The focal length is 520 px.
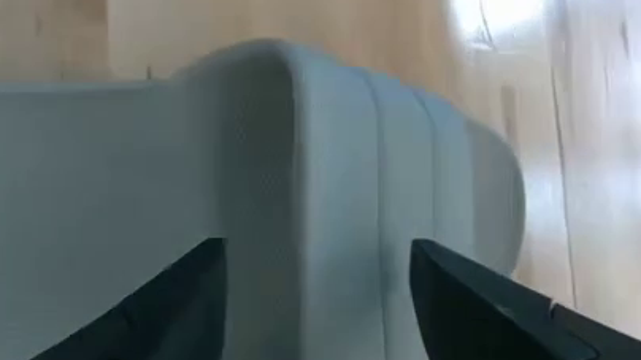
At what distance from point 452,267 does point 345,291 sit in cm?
2.2

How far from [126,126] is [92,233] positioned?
1.06 inches

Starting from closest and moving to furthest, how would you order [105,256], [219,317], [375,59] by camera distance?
[219,317]
[105,256]
[375,59]

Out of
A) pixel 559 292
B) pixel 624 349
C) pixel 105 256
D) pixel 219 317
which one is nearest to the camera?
pixel 624 349

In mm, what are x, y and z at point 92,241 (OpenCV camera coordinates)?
(-54, 15, 117)

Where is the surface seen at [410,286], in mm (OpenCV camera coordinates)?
(18, 22, 108)

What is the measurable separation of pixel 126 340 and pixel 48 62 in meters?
0.096

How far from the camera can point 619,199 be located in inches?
11.77

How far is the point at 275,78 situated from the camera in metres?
0.100

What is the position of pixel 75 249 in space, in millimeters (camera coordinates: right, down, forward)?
(-57, 16, 116)

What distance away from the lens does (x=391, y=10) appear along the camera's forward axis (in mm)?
207

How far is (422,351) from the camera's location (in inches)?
4.76

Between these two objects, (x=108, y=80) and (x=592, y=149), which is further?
(x=592, y=149)

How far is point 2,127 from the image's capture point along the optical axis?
0.369ft

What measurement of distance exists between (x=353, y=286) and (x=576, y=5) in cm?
26.1

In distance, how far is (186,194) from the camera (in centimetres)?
11.7

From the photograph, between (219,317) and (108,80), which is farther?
(108,80)

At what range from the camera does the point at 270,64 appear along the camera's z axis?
0.100 meters

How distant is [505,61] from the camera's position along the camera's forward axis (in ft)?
0.812

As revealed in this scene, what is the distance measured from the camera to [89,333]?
0.065 metres

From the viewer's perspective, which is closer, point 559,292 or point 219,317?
point 219,317
